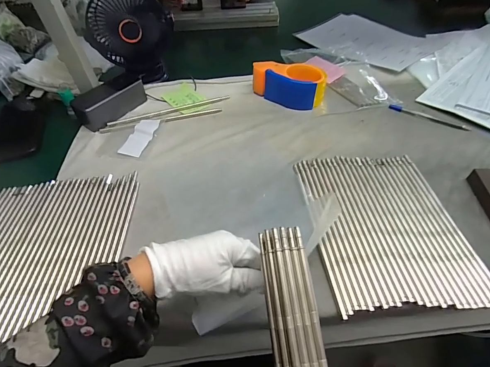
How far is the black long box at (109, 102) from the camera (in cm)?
57.6
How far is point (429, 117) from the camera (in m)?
0.556
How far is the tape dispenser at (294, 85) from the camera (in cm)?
58.9
